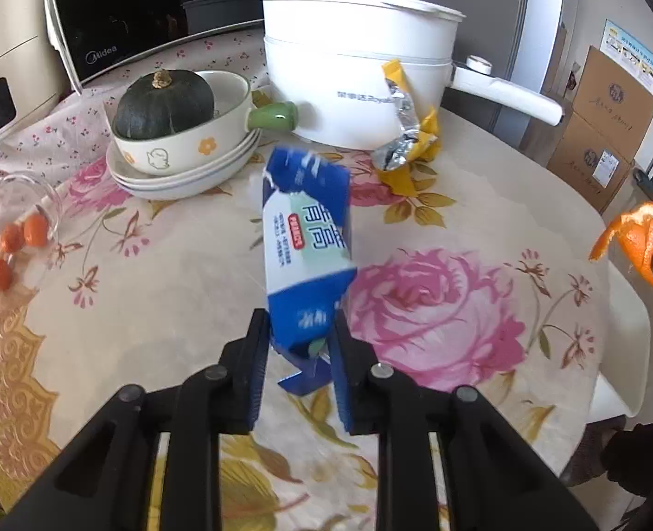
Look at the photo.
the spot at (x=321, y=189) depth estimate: 13.8 centimetres.
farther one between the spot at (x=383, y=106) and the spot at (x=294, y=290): The spot at (x=383, y=106).
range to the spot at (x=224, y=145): 22.4 centimetres.
